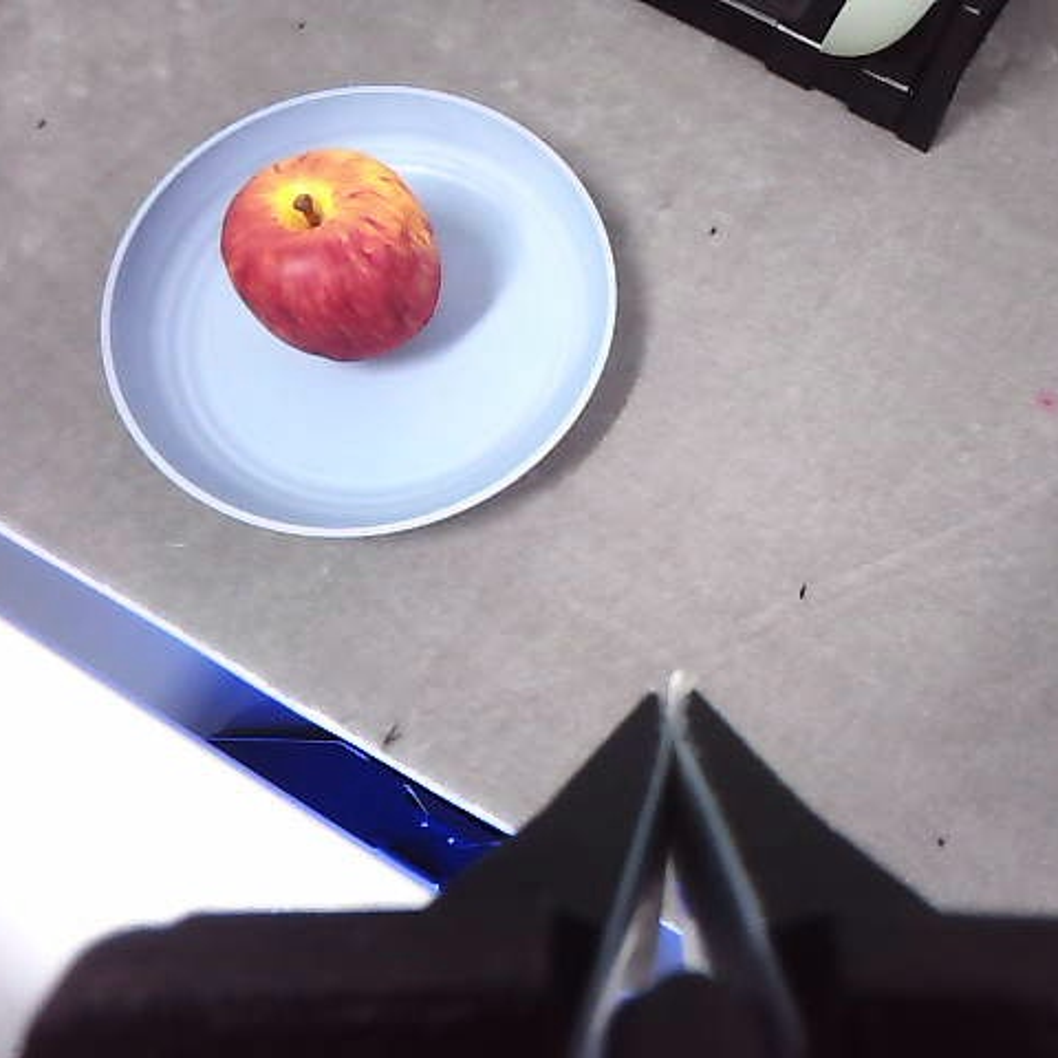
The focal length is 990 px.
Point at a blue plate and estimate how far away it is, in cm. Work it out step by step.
Location: (294, 441)
Edges: (102, 311), (613, 311)
Apparent size = 613 - 102 = 511 px
Physical size ~ 19.6 cm
Distance = focal length * physical size / apparent size = 990 * 19.6 / 511 = 38.0 cm
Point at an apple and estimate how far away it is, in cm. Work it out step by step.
Location: (329, 247)
Edges: (243, 300), (425, 210)
Apparent size = sqrt((425 - 243)**2 + (300 - 210)**2) = 203 px
Physical size ~ 7.1 cm
Distance = focal length * physical size / apparent size = 990 * 7.1 / 203 = 34.6 cm
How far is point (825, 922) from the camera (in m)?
0.061
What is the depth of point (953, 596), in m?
0.387
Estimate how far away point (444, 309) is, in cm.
41.8
